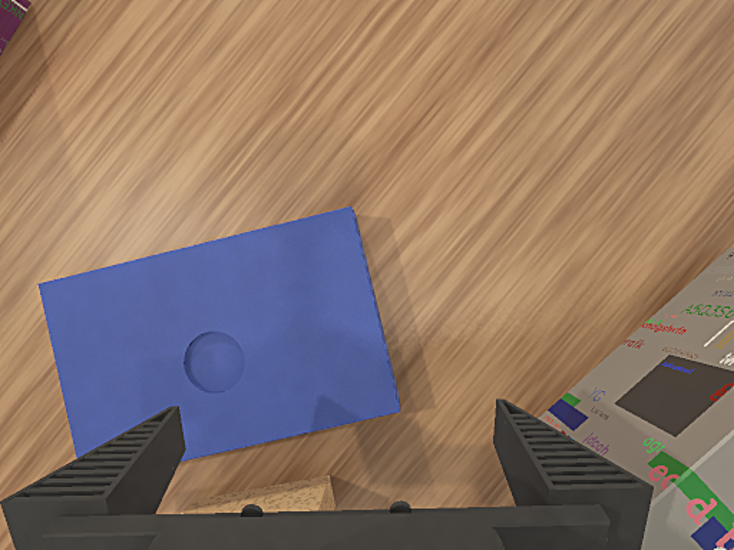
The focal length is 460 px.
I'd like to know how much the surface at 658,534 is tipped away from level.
0 deg
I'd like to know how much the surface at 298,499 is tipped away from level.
90 deg
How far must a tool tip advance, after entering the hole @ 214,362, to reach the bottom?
3 mm
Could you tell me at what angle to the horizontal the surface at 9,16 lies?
90 deg
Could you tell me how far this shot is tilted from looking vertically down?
3 deg
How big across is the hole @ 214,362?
29 mm
